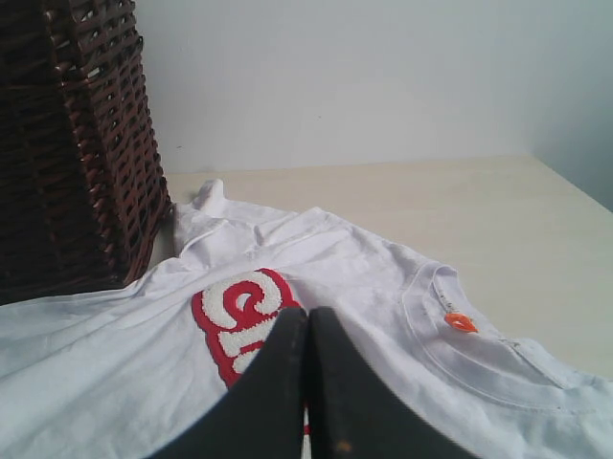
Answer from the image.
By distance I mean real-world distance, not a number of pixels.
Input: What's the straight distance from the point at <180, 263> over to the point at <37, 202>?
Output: Looks like 0.143 m.
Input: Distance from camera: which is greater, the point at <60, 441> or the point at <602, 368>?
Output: The point at <602, 368>.
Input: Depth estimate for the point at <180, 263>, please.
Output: Estimated at 0.474 m.
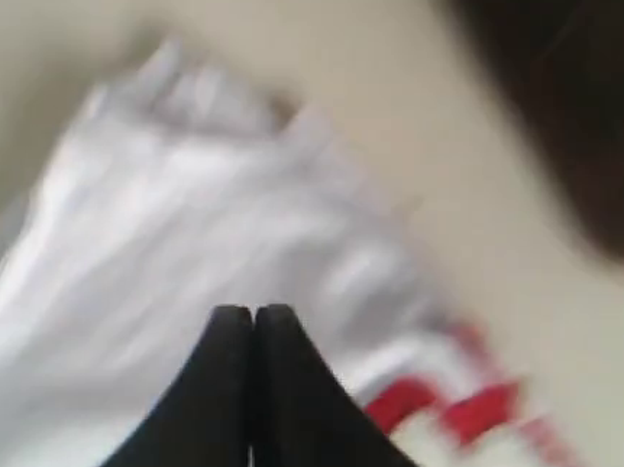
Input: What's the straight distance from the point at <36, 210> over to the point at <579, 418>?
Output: Looks like 0.250 m.
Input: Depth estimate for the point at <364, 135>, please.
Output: Estimated at 0.343 m.
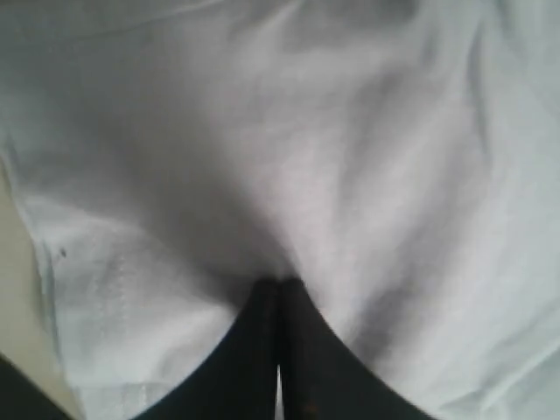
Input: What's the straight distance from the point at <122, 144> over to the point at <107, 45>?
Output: Looks like 0.022 m.
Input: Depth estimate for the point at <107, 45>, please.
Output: Estimated at 0.095 m.
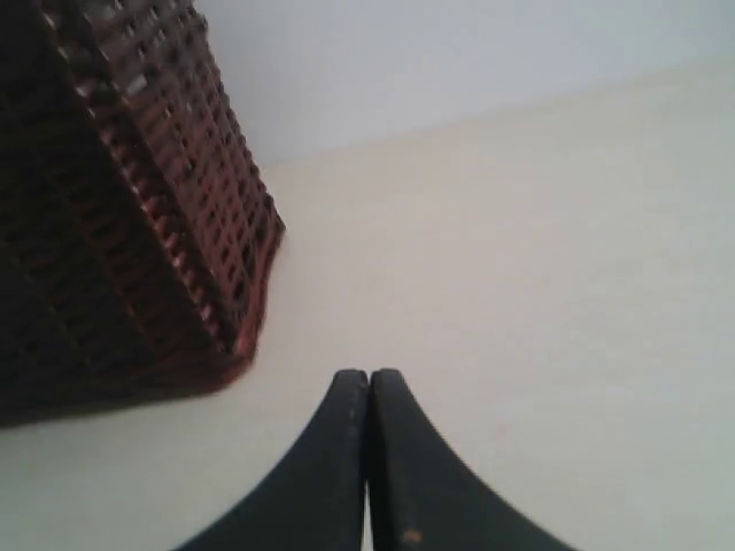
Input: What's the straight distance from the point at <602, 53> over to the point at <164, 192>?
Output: Looks like 0.522 m.
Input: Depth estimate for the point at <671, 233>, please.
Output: Estimated at 0.411 m.
